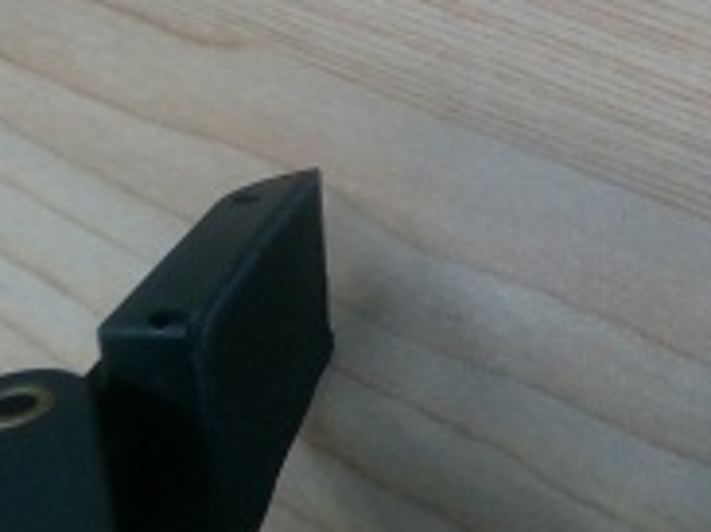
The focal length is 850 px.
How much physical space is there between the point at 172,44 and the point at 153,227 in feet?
0.114

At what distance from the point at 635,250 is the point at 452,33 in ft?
0.161

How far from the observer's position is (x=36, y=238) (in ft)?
0.441

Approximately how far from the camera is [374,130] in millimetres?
133

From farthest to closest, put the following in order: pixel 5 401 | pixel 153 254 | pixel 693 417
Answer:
pixel 153 254 → pixel 693 417 → pixel 5 401

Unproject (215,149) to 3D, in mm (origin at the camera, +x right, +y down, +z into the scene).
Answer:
(-21, -18, 136)

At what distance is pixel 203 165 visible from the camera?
0.444ft

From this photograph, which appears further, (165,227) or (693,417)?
(165,227)

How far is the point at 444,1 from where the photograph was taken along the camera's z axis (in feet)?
0.464

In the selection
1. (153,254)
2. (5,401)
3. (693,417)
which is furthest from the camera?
(153,254)

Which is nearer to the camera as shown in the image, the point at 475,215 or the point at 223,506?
the point at 223,506

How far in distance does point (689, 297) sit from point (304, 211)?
5.6 cm

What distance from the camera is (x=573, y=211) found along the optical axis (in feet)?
0.395

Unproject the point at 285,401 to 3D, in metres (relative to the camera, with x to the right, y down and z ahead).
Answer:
(-0.006, 0.013, 0.086)

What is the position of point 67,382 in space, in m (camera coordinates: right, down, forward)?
(-0.021, 0.008, 0.068)

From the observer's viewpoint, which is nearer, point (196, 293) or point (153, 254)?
point (196, 293)

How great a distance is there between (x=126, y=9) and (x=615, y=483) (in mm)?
112

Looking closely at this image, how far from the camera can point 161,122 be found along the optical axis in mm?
140

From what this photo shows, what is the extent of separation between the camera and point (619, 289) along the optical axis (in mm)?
114

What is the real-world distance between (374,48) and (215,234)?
0.067 m

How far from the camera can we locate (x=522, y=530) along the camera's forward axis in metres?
0.104

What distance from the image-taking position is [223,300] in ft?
0.236
